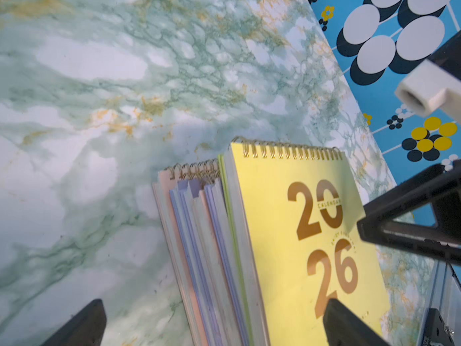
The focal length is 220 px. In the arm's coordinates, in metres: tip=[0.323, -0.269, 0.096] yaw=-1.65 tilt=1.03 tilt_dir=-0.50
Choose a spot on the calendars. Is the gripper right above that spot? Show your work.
Calendars: pixel (278, 239)
Going straight down, the gripper lands at: (146, 304)
Offset right in the image ≈ 0.049 m
Offset up in the image ≈ 0.034 m
Image right, in the arm's axes = (cos(yaw), sin(yaw)) = (cos(-1.65), sin(-1.65)) = (-0.079, -0.997)
Image up, in the arm's axes = (-sin(yaw), cos(yaw)) = (0.997, -0.079)
Move = offset right * image right + offset up * image up = 0.049 * (-0.079, -0.997) + 0.034 * (0.997, -0.079) = (0.030, -0.052) m
Goal = tip + move = (0.323, -0.269) + (0.030, -0.052) = (0.353, -0.321) m
Distance to move = sqrt(0.030^2 + (-0.052)^2) = 0.060 m
Lined up (within 0.02 m)? 0.060 >= 0.02, so no
